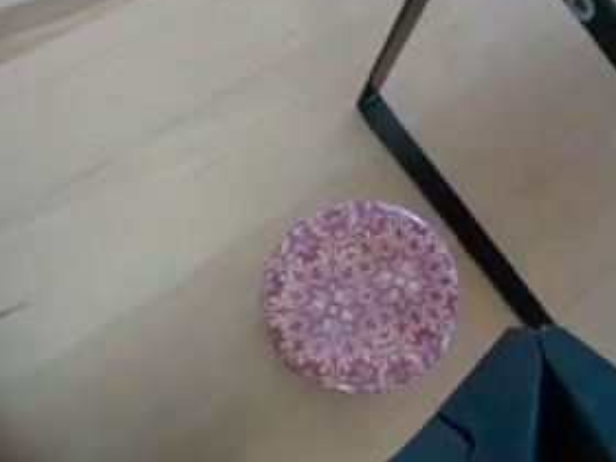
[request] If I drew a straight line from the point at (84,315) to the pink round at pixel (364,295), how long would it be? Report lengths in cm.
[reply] 9.7
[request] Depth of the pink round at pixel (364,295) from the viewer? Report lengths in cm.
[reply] 22.4
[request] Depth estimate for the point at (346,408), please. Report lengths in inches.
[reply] 10.2
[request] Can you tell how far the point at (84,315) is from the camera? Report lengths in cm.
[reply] 25.8
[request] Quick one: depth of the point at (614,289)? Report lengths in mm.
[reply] 274
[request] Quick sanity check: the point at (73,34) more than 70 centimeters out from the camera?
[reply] No.
